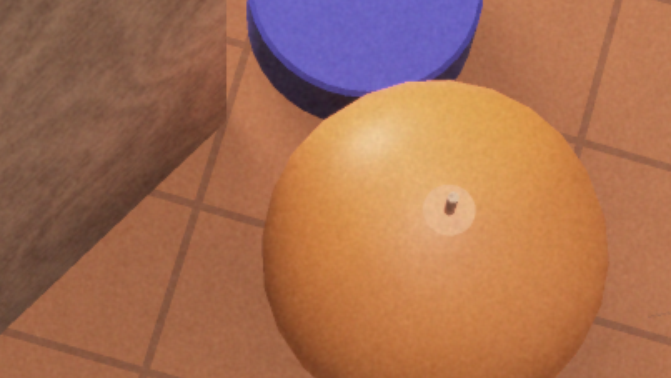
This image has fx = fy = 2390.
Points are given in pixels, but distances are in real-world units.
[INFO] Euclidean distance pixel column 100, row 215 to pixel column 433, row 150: 9 cm.
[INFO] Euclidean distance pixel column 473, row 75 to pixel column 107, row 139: 12 cm.
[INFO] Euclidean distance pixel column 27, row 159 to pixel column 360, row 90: 11 cm.
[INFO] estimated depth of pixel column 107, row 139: 54 cm.
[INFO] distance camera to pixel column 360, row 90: 59 cm.
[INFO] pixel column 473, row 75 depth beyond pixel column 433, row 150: 8 cm.
